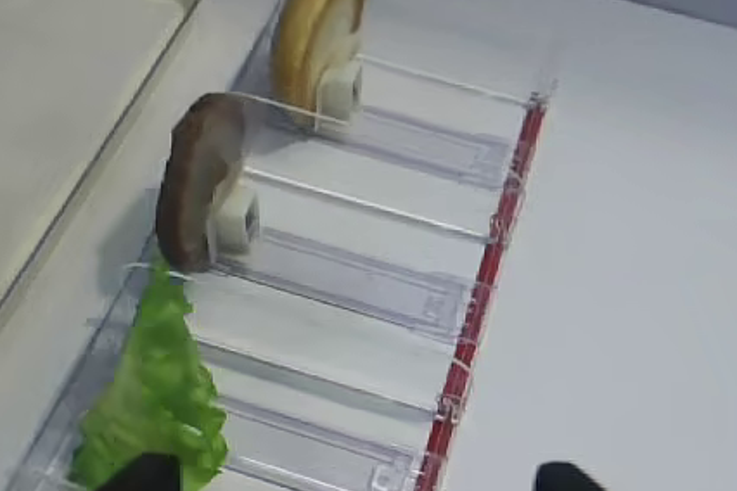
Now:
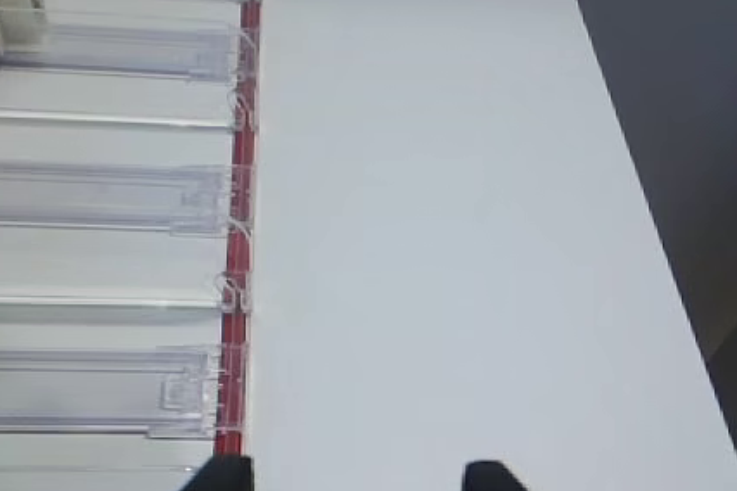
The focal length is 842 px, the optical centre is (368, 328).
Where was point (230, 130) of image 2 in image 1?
[484, 242]
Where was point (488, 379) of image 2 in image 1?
out of view
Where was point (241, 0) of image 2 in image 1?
[527, 107]
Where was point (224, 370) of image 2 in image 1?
[423, 474]
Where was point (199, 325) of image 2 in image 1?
[415, 425]
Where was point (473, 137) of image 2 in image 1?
[704, 298]
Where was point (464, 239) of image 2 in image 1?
[664, 403]
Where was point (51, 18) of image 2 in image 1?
[362, 98]
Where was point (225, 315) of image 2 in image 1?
[437, 422]
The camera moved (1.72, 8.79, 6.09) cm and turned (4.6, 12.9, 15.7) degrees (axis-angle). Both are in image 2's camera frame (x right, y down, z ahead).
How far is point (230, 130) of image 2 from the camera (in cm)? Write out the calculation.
In image 1: (484, 242)
Lens distortion: small
With the camera's turn undone = (484, 242) rotated by (-4.6, -12.9, -15.7) degrees = (277, 307)
Shift in y = 307 - 130 = 177 px
Pixels from centre = 307 - 328 = -21 px
Depth = (focal length · move down - pixels from centre · move ahead) / shift = (842 · 8.79 - (-21) · 6.09) / 177 = (7401.18 - (-127.89)) / 177 = 7529.07 / 177 = 42.5 cm
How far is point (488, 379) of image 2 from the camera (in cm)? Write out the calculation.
In image 1: out of view, so can't triangulate
Depth by eye ≈ 35.4 cm
